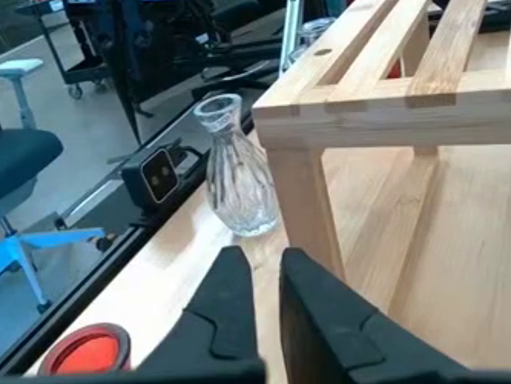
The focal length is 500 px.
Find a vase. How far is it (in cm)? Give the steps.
Location: (240, 180)
Opposite edges: (217, 97), (251, 236)
Span in the image = √((251 - 217)² + (236 - 97)²) = 143 px
True span ≈ 11.9 cm
Distance = focal length · true span / span in the image = 500 · 11.9 / 143 = 41.6 cm
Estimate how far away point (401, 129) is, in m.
0.18
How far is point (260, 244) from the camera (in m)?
0.41
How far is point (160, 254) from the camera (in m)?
0.45
